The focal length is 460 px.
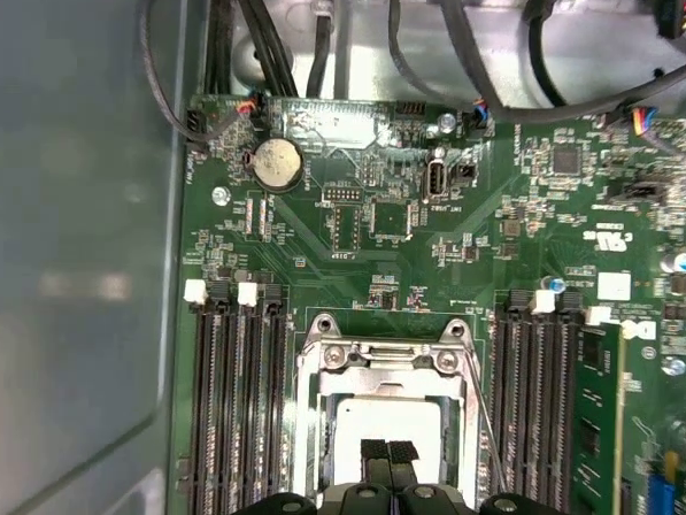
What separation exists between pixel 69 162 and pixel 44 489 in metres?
0.085

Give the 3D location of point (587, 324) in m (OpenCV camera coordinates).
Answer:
(0.097, 0.027, 0.176)

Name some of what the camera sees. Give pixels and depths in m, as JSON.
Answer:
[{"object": "dull silver cpu", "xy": [359, 419], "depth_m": 0.181}, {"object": "cpu cover", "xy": [382, 354], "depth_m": 0.184}, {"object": "green motherboard", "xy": [364, 243], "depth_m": 0.193}]

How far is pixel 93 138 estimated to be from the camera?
0.134m

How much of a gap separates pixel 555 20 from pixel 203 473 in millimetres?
256

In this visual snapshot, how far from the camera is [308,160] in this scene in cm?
19.5

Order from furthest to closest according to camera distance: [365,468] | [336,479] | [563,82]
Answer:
[563,82], [336,479], [365,468]

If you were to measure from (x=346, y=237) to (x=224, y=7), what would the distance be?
123 mm

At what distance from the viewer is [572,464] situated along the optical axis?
180 millimetres

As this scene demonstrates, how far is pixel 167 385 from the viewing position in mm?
187

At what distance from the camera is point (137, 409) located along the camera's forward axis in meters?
0.165

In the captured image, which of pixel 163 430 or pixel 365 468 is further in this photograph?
pixel 163 430

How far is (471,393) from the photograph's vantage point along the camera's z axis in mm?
187

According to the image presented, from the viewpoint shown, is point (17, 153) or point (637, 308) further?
point (637, 308)

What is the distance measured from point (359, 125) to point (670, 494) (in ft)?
0.643

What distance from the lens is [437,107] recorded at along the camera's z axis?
0.195 metres

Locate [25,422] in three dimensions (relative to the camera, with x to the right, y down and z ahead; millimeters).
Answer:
(-76, 39, 108)

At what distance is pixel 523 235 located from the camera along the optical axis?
192mm
